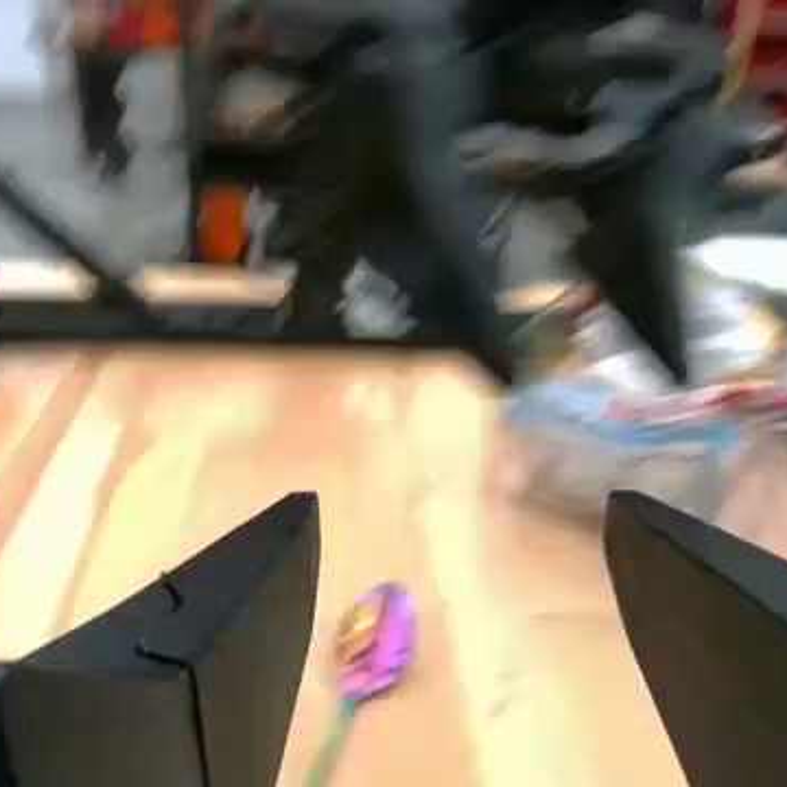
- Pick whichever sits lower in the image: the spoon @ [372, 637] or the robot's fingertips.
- the spoon @ [372, 637]
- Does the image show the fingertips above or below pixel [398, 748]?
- above
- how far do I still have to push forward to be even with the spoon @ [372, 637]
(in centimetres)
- 18.7cm
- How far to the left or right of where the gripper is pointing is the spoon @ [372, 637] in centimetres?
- 2.2cm left
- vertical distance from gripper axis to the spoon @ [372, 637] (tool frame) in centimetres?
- 17.4cm down
